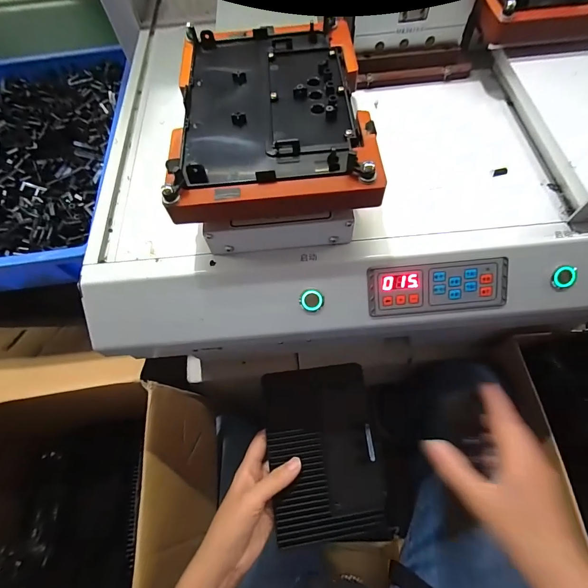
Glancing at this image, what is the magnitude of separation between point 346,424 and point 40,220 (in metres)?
0.48

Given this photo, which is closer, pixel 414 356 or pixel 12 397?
pixel 12 397

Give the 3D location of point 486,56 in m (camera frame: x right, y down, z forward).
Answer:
(0.215, -0.265, 0.385)

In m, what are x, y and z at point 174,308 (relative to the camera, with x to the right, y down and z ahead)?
(-0.104, 0.012, 0.298)

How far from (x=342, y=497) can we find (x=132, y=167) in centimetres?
42.9

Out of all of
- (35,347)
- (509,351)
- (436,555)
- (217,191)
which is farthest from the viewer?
(35,347)

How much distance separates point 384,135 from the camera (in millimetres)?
360

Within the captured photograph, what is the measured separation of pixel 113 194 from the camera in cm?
33.9

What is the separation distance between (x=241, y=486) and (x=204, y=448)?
202mm

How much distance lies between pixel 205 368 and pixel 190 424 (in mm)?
104

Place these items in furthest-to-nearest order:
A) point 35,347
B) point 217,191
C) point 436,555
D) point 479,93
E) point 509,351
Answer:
point 35,347 → point 509,351 → point 436,555 → point 479,93 → point 217,191

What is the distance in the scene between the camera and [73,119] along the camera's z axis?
1.777ft

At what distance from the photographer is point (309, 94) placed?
292 mm

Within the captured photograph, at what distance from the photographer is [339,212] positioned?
0.27m

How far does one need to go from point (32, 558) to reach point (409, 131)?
909 mm

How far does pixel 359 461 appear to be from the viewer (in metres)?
0.41

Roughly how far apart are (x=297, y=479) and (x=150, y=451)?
187 mm

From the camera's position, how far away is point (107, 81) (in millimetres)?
562

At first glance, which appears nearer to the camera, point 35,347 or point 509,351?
point 509,351

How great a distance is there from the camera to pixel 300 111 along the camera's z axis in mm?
285

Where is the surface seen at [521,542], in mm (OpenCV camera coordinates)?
(177, 192, 267)

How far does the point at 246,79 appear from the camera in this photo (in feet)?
1.00

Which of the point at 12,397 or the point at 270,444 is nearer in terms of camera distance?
the point at 270,444
